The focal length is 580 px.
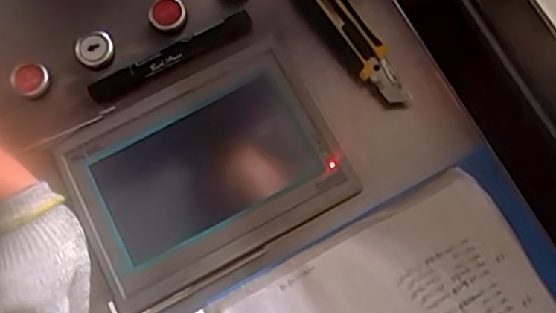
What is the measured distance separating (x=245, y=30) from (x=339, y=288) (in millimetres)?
206

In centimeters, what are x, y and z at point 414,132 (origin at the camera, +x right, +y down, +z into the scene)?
(10.2, -1.8, 43.8)

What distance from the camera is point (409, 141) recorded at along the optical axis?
43.6 cm

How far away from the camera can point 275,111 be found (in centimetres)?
80.0

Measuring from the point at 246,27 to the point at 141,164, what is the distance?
41.8 cm

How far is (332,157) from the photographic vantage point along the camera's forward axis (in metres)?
0.428

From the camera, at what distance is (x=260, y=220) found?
16.80 inches

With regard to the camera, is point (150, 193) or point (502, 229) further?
point (150, 193)

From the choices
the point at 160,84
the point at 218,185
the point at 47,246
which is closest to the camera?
the point at 47,246

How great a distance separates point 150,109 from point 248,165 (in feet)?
1.210

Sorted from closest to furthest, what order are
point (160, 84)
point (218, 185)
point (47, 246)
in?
point (47, 246) → point (160, 84) → point (218, 185)

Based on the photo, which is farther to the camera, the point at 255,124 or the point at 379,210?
the point at 255,124

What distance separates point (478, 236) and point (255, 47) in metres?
0.213

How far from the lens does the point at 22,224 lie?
1.256ft

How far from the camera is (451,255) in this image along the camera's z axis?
411mm

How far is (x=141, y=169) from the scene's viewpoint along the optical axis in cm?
81.9

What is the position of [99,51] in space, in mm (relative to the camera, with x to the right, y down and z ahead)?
(-139, -82, 451)

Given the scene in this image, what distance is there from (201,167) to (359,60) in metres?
0.414

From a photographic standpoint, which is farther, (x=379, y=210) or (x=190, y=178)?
(x=190, y=178)

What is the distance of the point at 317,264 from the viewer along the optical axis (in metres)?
0.413

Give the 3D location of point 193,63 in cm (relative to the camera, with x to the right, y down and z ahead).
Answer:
(-6.5, -7.1, 44.5)

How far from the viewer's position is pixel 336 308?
40.5cm

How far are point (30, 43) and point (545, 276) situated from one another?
0.463 m
